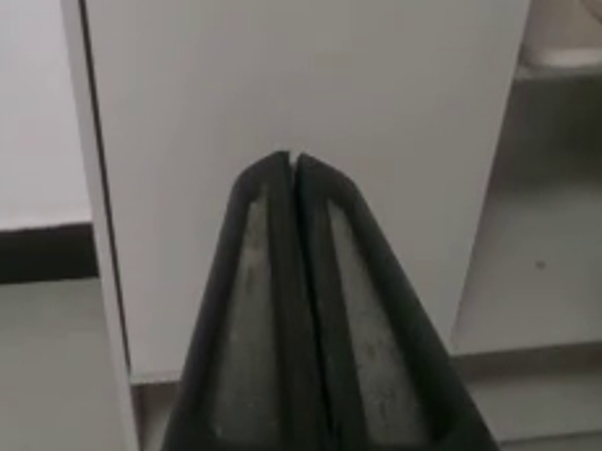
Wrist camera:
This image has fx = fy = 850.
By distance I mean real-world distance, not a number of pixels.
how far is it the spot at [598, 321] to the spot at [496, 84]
The distance separating the spot at [598, 321] and the spot at [496, 84] is roughly 27.1 cm.
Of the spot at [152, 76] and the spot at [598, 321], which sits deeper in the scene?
As for the spot at [152, 76] and the spot at [598, 321], the farther away is the spot at [598, 321].
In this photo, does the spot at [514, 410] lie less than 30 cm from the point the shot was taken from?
nope
